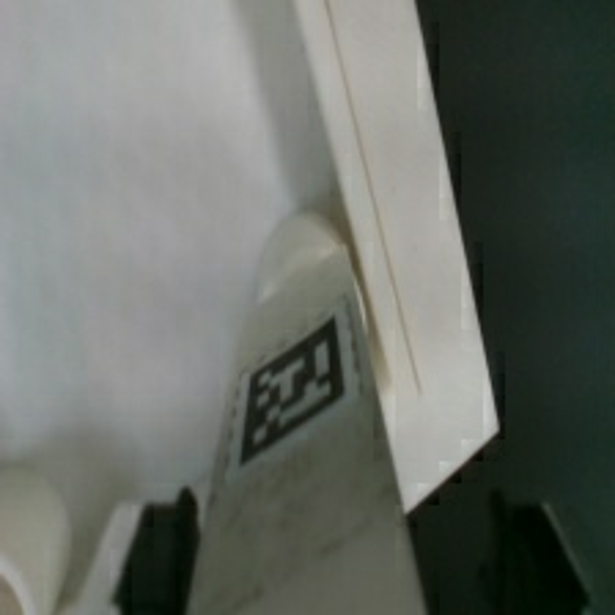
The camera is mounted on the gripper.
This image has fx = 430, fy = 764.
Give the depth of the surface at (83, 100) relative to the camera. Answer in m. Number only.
0.136
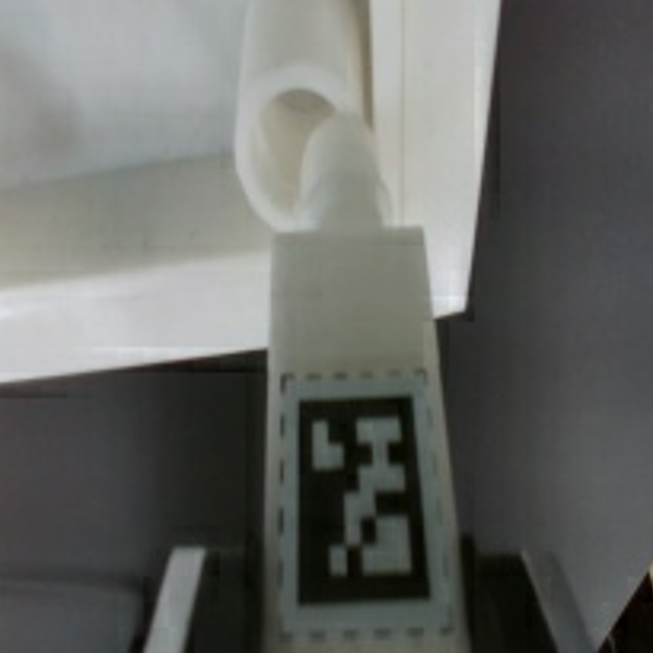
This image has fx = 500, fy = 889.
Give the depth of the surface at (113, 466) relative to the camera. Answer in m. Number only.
0.267
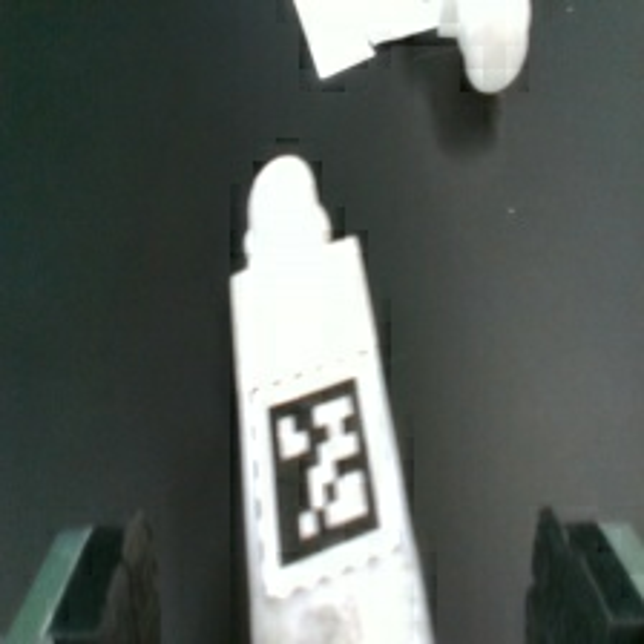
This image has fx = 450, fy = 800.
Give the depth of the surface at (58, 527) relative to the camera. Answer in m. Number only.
0.119
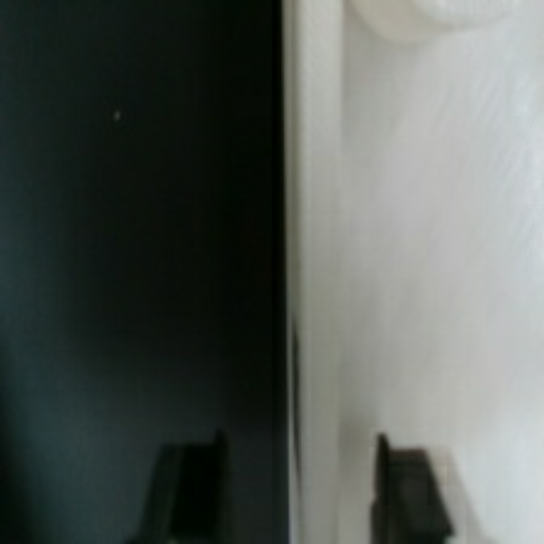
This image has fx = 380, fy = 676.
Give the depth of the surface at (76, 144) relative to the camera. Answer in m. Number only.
0.085
